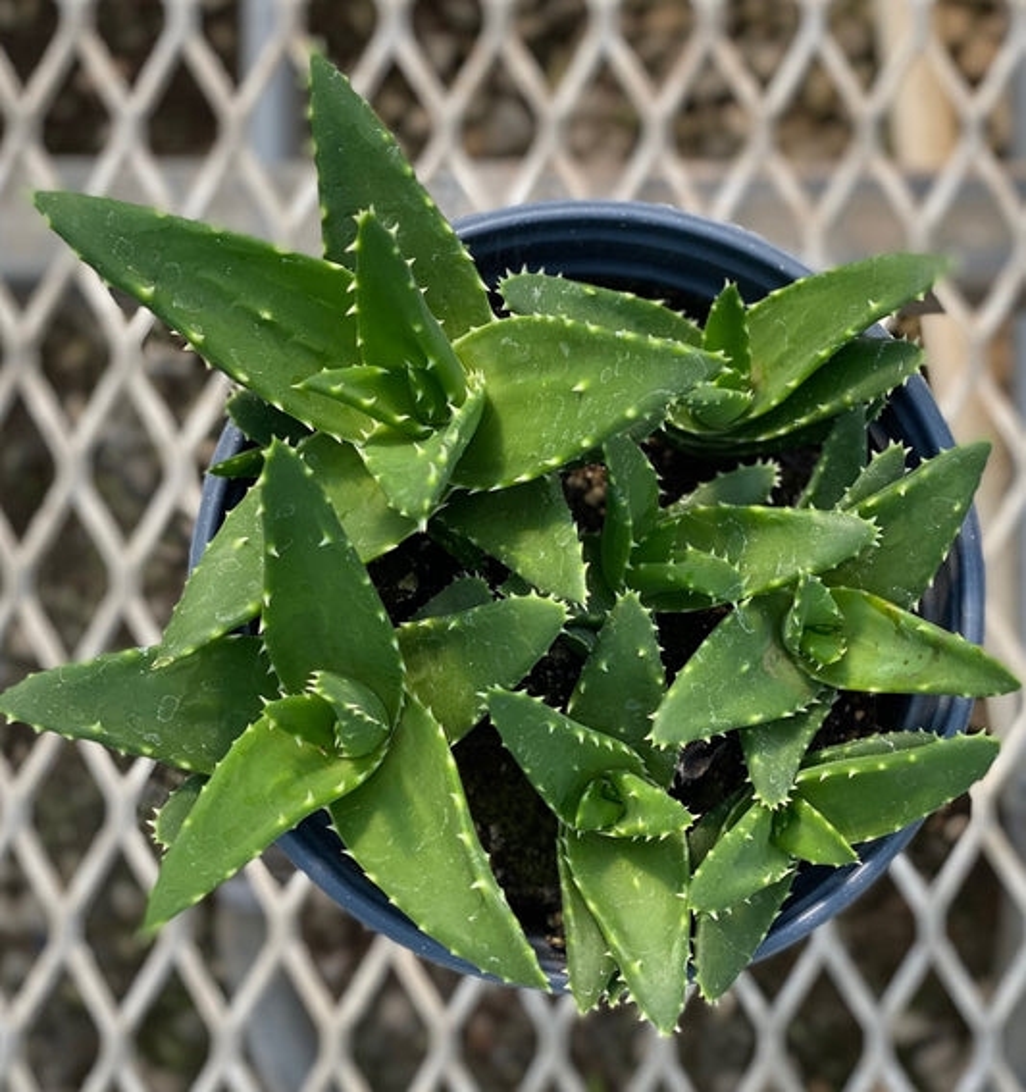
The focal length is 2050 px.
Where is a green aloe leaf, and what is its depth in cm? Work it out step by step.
Position in the image: (226, 297)
Edges: (41, 193), (372, 424)
Span in the image = sqrt((372 - 41)^2 + (424 - 193)^2) = 404 px
True span ≈ 7.0 cm
Distance from the camera = focal length * true span / span in the image = 2050 * 7.0 / 404 = 35.5 cm
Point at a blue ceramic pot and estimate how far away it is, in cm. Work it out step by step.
Position in the image: (682, 284)
Edges: (561, 988), (670, 208)
Span in the image = sqrt((670 - 561)^2 + (988 - 208)^2) = 788 px
True span ≈ 15.7 cm
Distance from the camera = focal length * true span / span in the image = 2050 * 15.7 / 788 = 40.8 cm
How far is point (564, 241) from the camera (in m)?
0.416
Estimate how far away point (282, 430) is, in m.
0.386
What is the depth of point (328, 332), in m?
0.364
